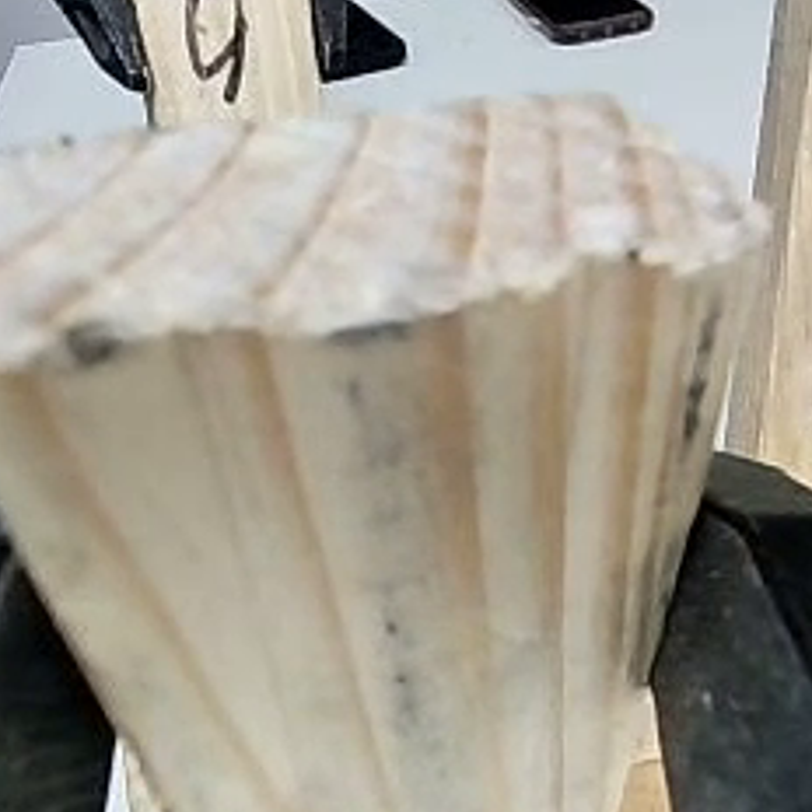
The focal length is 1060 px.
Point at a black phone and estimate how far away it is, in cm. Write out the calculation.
Position in the image: (572, 8)
Opposite edges: (512, 7), (645, 7)
Span in pixels = 645 − 512 = 133 px
Actual span ≈ 9.4 cm
Distance from the camera = focal length × actual span / span in pixels = 1060 × 9.4 / 133 = 74.9 cm
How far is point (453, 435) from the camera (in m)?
0.062
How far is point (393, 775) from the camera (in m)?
0.080
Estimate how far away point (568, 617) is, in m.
0.076
